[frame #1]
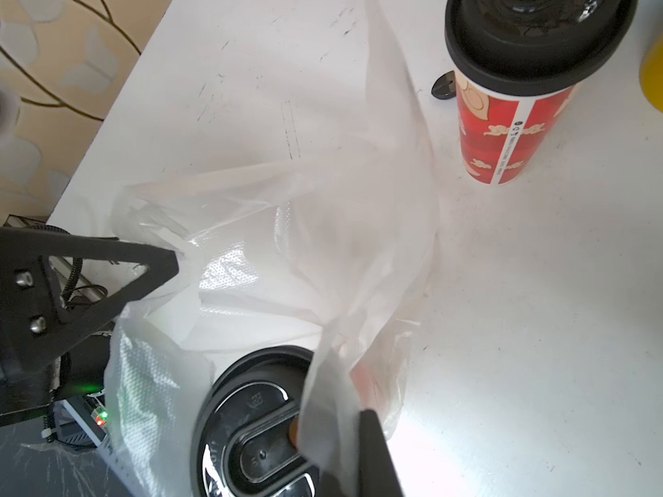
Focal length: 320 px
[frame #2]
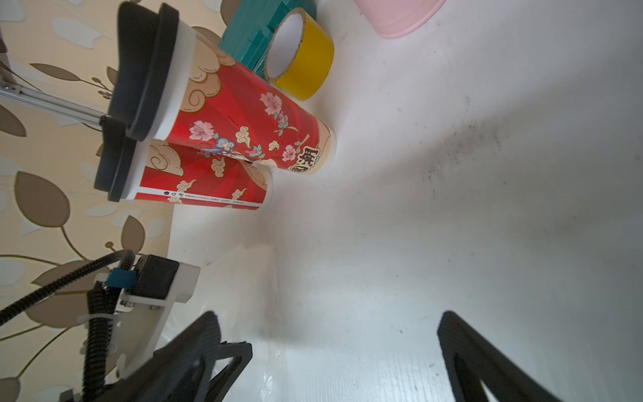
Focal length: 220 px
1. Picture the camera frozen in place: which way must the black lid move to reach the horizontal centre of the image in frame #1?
left
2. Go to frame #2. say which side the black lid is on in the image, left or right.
left
